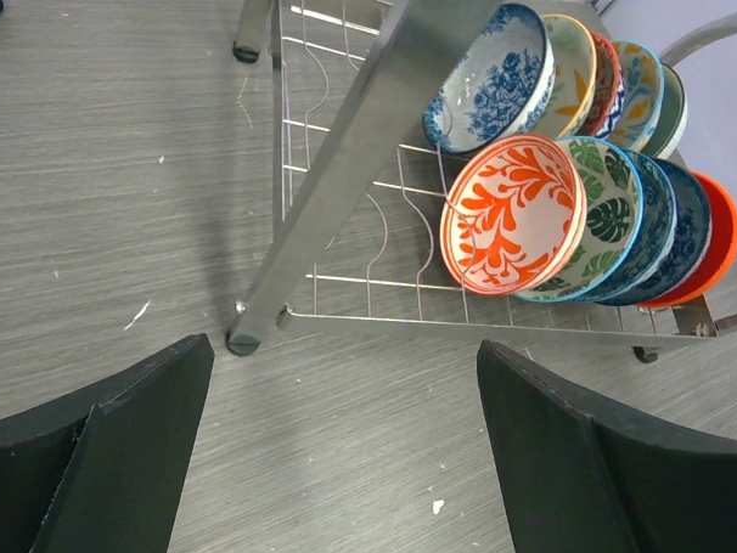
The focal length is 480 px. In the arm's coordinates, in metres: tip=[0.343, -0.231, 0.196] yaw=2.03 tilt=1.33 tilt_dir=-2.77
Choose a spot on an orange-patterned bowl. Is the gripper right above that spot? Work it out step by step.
Orange-patterned bowl: pixel (513, 213)
Spot straight below the gripper: (247, 432)
Offset right in the picture: about 0.179 m
Offset up in the picture: about 0.168 m
Picture right, in the arm's axes = (cos(yaw), sin(yaw)) = (cos(2.03), sin(2.03)) = (-0.443, 0.896)
Picture up, in the arm's axes = (-sin(yaw), cos(yaw)) = (-0.896, -0.443)
Move = offset right * picture right + offset up * picture up = 0.179 * (-0.443, 0.896) + 0.168 * (-0.896, -0.443) = (-0.230, 0.086) m
Goal = tip + move = (0.343, -0.231) + (-0.230, 0.086) = (0.113, -0.145) m
Distance to move = sqrt((-0.230)^2 + 0.086^2) = 0.246 m
Lined up (within 0.02 m)? 0.246 >= 0.02, so no
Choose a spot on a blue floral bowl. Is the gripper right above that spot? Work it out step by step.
Blue floral bowl: pixel (494, 96)
Spot straight below the gripper: (247, 432)
Offset right in the picture: about 0.172 m
Offset up in the picture: about 0.283 m
Picture right, in the arm's axes = (cos(yaw), sin(yaw)) = (cos(2.03), sin(2.03)) = (-0.443, 0.896)
Picture up, in the arm's axes = (-sin(yaw), cos(yaw)) = (-0.896, -0.443)
Move = offset right * picture right + offset up * picture up = 0.172 * (-0.443, 0.896) + 0.283 * (-0.896, -0.443) = (-0.330, 0.029) m
Goal = tip + move = (0.343, -0.231) + (-0.330, 0.029) = (0.013, -0.202) m
Distance to move = sqrt((-0.330)^2 + 0.029^2) = 0.331 m
Lined up (within 0.02 m)? 0.331 >= 0.02, so no
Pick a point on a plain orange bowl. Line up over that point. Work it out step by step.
Plain orange bowl: pixel (705, 276)
Spot straight below the gripper: (247, 432)
Offset right in the picture: about 0.304 m
Offset up in the picture: about 0.112 m
Picture right, in the arm's axes = (cos(yaw), sin(yaw)) = (cos(2.03), sin(2.03)) = (-0.443, 0.896)
Picture up, in the arm's axes = (-sin(yaw), cos(yaw)) = (-0.896, -0.443)
Move = offset right * picture right + offset up * picture up = 0.304 * (-0.443, 0.896) + 0.112 * (-0.896, -0.443) = (-0.235, 0.223) m
Goal = tip + move = (0.343, -0.231) + (-0.235, 0.223) = (0.108, -0.008) m
Distance to move = sqrt((-0.235)^2 + 0.223^2) = 0.324 m
Lined up before moving (within 0.02 m)? 0.324 >= 0.02, so no
